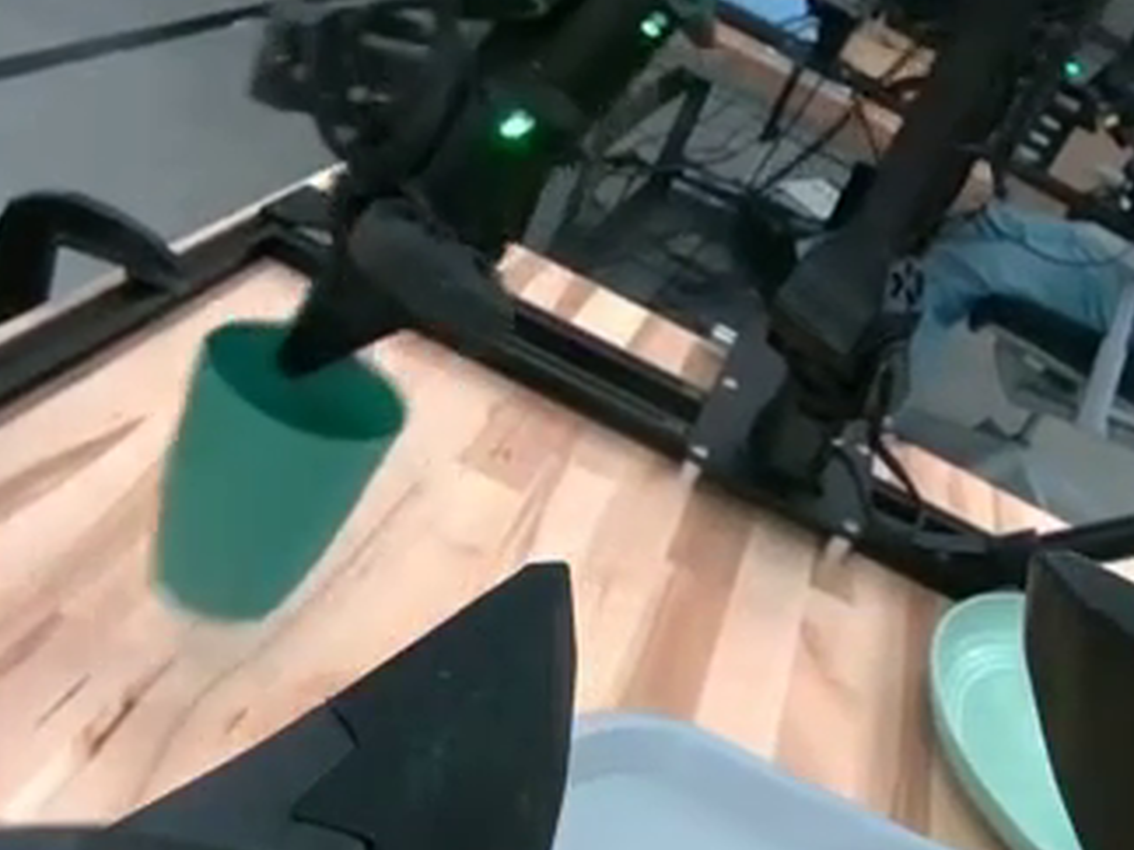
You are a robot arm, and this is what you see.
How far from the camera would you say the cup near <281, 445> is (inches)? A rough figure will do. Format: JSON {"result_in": 16}
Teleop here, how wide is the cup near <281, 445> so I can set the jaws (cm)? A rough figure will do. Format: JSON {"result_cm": 7}
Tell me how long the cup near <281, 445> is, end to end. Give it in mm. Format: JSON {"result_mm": 104}
